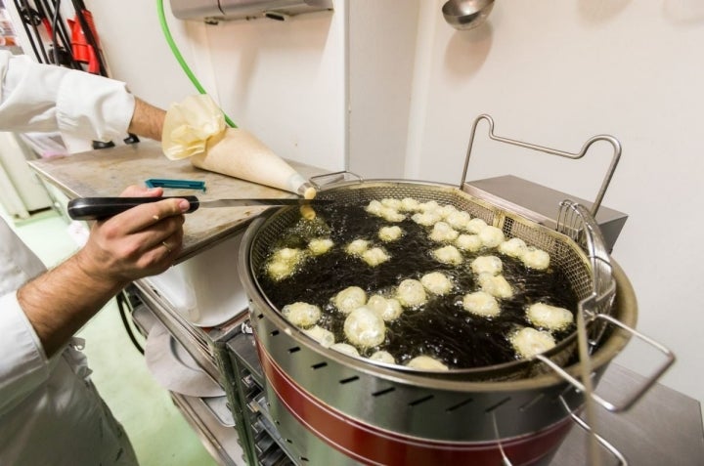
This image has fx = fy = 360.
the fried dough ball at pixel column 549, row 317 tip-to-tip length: 5.6 cm.
